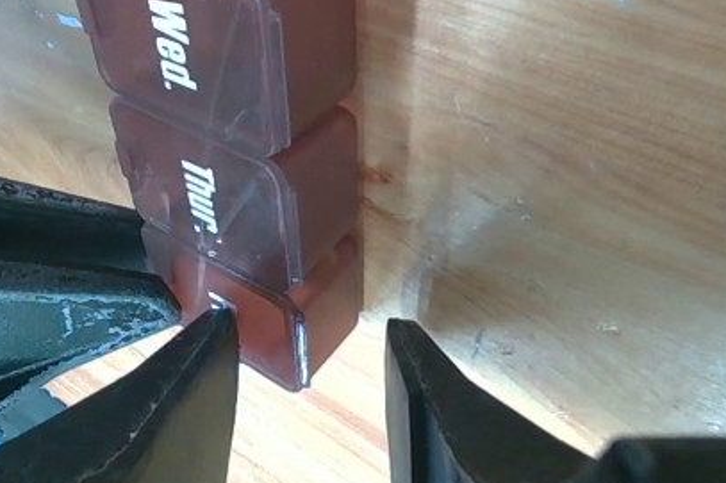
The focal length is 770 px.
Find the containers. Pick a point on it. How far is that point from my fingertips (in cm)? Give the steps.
Where the fingertips would meet: at (309, 327), depth ≈ 14.9 cm
Containers: at (206, 9), depth ≈ 10.3 cm
Forward = object depth − fingertip depth = 10.3 − 14.9 = -4.6 cm
Right of the fingertips ≈ -1.2 cm
Down from the fingertips ≈ -4.8 cm
Straight-line distance = √(forward² + right² + down²) = √((-4.6)² + (-1.2)² + (-4.8)²) = 6.8 cm
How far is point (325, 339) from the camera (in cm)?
14.4
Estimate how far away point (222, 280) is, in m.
0.138
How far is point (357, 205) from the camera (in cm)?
13.8
